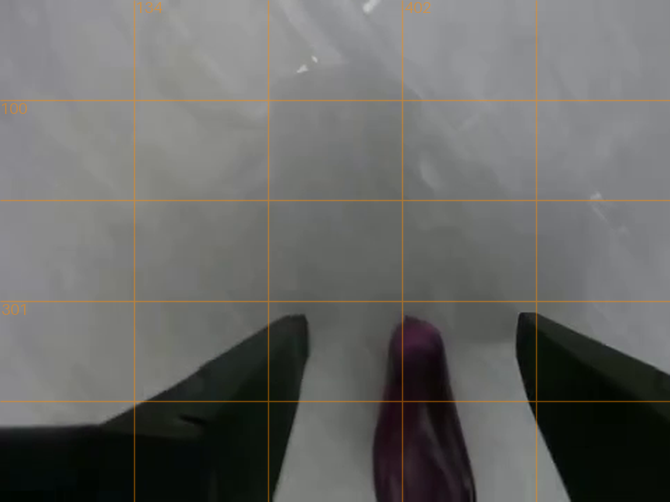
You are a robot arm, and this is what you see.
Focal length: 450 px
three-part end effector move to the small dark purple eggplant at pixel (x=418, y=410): right: 1 millimetre, down: 15 millimetres, back: 11 millimetres
